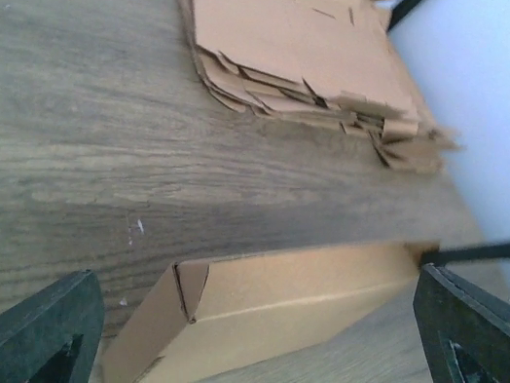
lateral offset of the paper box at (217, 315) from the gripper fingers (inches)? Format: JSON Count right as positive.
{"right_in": -0.7}
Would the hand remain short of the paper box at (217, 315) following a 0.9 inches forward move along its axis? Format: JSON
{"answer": true}
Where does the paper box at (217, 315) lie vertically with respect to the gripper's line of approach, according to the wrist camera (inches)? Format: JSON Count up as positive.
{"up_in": -2.8}
